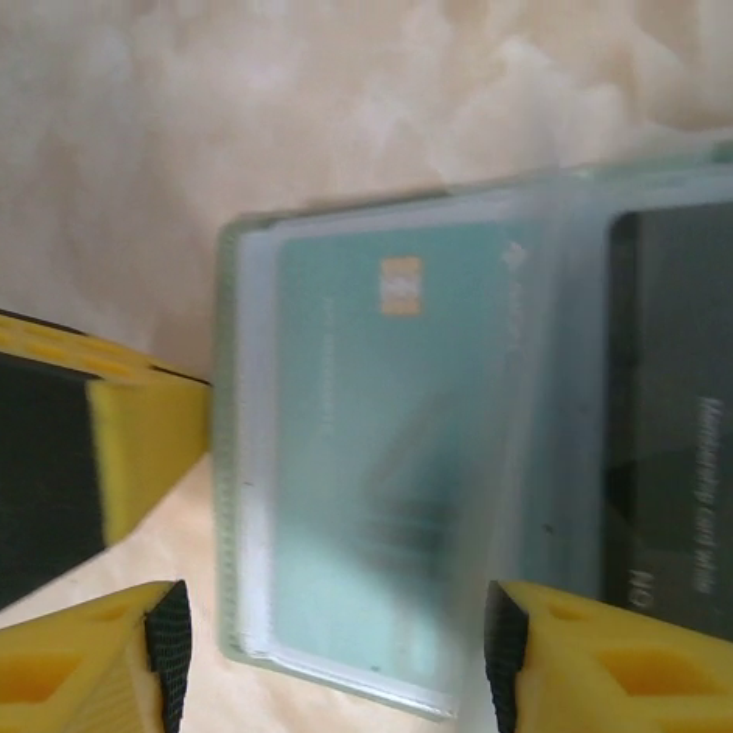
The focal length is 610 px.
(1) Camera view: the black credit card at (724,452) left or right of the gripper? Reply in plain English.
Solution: Right for the black credit card at (724,452).
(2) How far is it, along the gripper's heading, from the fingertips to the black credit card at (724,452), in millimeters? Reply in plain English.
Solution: Estimated 7mm.
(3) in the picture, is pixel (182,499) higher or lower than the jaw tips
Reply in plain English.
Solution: Pixel (182,499) is higher in the picture.
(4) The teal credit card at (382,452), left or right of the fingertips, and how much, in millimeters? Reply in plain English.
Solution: For the teal credit card at (382,452): 9mm right.
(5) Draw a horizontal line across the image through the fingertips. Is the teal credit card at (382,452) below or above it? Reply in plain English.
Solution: The teal credit card at (382,452) appears above the fingertips in the image.
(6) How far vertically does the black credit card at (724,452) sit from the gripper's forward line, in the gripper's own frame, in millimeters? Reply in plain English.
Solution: 24mm up.
